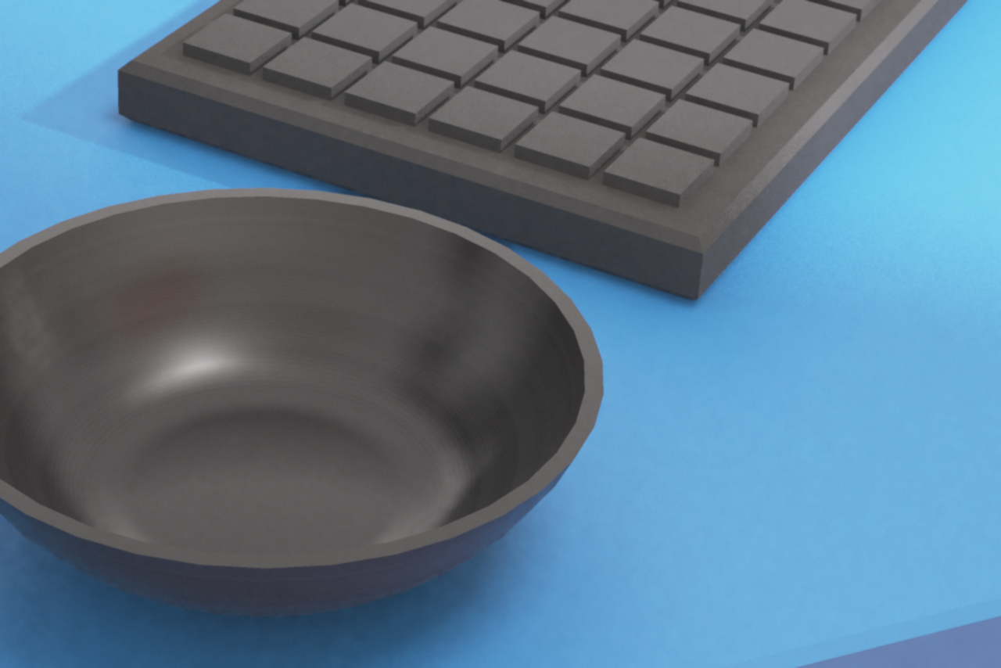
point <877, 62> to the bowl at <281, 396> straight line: 0.170 m.
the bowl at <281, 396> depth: 0.461 m.
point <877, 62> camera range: 0.564 m.
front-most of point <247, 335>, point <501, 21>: Point <247, 335>.
